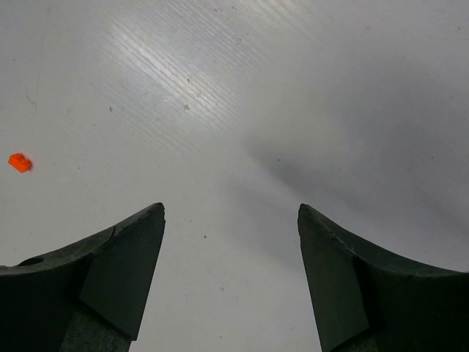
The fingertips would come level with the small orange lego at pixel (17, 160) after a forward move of 9.3cm.
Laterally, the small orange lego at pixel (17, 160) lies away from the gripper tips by 20.0cm left.
